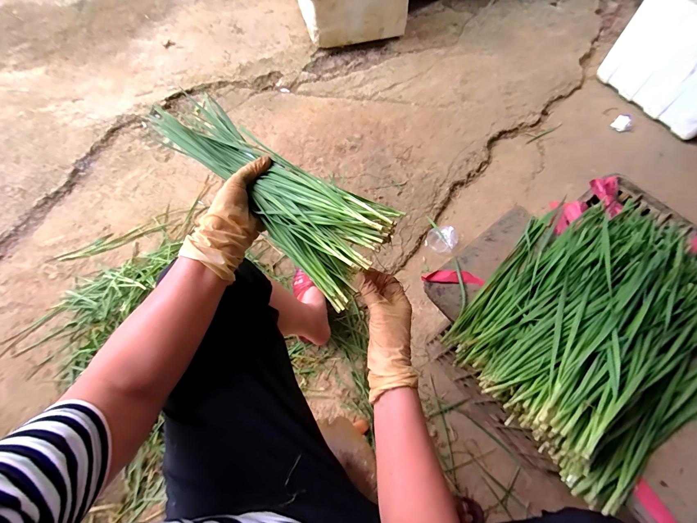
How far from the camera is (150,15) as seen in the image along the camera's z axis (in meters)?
1.282

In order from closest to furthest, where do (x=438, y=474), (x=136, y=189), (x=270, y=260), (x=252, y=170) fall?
(x=438, y=474) < (x=252, y=170) < (x=270, y=260) < (x=136, y=189)

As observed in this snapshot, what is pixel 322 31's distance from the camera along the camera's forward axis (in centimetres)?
108.0

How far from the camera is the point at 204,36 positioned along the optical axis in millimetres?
1226

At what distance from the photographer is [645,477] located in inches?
16.13

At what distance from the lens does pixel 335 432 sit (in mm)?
503

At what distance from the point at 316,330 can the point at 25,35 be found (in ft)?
5.469

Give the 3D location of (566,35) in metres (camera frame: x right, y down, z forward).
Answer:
(0.813, -0.845, 1.186)

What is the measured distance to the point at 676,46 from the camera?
0.896m

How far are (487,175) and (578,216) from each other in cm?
43.6

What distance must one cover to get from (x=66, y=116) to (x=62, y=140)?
0.409 feet

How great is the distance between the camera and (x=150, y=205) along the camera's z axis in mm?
880

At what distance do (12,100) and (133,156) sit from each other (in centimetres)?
52.1

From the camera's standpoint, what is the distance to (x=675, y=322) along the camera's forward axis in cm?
44.5

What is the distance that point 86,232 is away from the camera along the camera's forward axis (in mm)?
846

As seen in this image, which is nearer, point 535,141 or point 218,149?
point 218,149

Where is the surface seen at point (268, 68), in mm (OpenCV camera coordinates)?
(-285, -682, 1123)

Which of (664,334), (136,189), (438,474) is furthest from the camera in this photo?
(136,189)

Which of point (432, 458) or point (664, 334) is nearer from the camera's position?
point (432, 458)

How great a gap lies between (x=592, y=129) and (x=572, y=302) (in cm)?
88.2

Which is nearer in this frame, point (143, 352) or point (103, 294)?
point (143, 352)

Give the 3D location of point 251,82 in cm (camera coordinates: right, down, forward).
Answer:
(-33.3, -61.4, 109.3)

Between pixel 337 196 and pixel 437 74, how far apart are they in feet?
3.188
